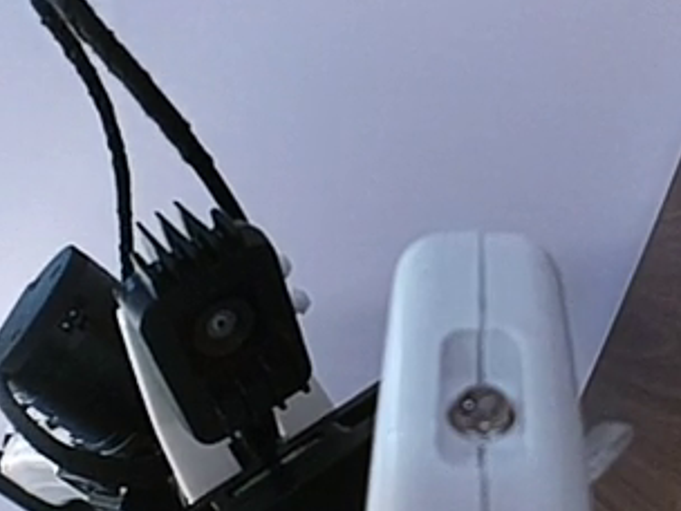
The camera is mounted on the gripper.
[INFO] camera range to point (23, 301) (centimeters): 27.0
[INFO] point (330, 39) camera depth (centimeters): 82.4
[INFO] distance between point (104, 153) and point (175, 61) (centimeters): 13.0
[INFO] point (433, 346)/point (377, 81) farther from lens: point (377, 81)
